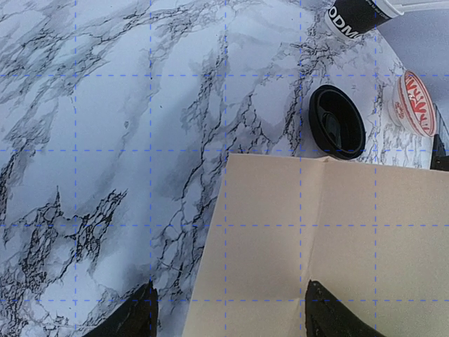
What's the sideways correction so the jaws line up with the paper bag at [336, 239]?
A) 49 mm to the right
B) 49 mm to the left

A

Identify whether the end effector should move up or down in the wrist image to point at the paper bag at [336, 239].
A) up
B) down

A

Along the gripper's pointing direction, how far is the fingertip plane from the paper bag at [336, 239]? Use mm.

16 mm

